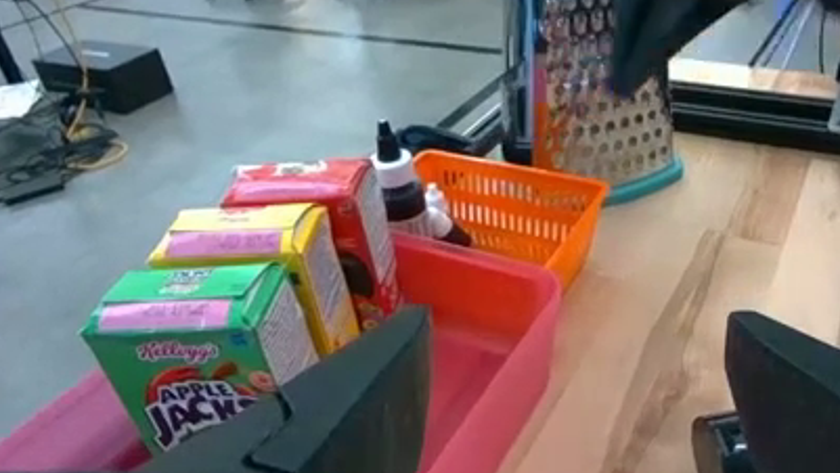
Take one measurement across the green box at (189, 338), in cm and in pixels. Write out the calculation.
Actual size ~ 8.4 cm
Edge pixels: (113, 384), (288, 281)
Size in pixels = sqrt((288 - 113)**2 + (384 - 281)**2) = 203 px
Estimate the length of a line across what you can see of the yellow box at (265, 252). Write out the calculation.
Actual size ~ 9.0 cm
Edge pixels: (184, 210), (349, 296)
Size in pixels = sqrt((349 - 184)**2 + (296 - 210)**2) = 186 px
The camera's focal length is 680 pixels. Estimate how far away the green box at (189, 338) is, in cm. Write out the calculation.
Depth = focal length * actual size / size in pixels = 680 * 8.4 / 203 = 28.1 cm
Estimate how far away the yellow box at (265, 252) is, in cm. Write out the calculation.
Depth = focal length * actual size / size in pixels = 680 * 9.0 / 186 = 32.9 cm
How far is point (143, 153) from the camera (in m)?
2.615
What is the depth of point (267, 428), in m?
0.067
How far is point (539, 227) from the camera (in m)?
0.501
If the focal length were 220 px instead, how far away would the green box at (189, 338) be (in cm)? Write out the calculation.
Depth = focal length * actual size / size in pixels = 220 * 8.4 / 203 = 9.1 cm
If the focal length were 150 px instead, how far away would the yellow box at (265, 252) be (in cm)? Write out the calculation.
Depth = focal length * actual size / size in pixels = 150 * 9.0 / 186 = 7.3 cm
